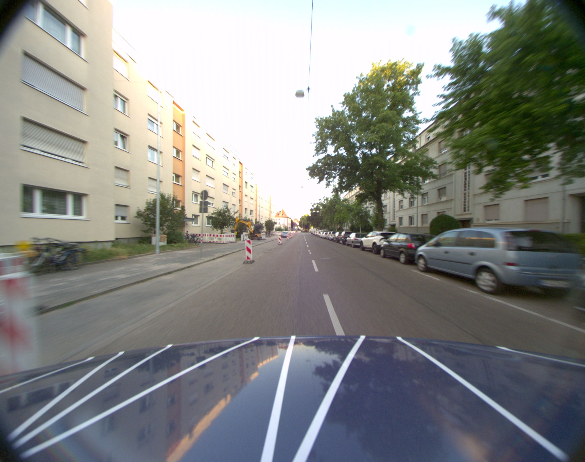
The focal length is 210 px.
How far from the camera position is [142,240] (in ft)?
54.0

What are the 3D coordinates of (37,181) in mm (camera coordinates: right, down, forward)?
(-11104, -2267, 8917)

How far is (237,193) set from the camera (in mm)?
37828

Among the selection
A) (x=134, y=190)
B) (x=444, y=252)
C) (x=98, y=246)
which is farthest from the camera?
(x=134, y=190)

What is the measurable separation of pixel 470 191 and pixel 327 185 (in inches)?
598

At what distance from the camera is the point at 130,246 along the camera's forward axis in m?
14.0

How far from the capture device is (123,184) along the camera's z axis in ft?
51.7

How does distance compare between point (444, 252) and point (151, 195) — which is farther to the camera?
point (151, 195)

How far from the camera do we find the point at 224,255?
13347 millimetres

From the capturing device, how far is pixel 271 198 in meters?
78.4

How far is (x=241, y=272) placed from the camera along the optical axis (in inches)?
339

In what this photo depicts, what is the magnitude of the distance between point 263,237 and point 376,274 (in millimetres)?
27696

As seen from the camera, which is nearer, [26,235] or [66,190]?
[26,235]

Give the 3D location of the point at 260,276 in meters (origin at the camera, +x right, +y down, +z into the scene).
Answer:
(-1.28, 1.64, 7.93)

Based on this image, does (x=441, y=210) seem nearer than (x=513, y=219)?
No

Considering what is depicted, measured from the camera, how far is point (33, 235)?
28.9 feet

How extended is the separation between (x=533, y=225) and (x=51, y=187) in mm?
29971

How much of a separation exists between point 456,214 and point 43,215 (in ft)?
110

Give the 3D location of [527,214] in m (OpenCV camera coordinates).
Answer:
(18.45, -1.49, 16.20)

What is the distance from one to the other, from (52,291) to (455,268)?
1098cm

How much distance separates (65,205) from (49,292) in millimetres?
7663

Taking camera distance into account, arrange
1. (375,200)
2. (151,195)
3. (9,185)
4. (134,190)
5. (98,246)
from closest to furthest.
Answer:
(9,185), (98,246), (134,190), (151,195), (375,200)

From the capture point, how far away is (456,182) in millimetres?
23736
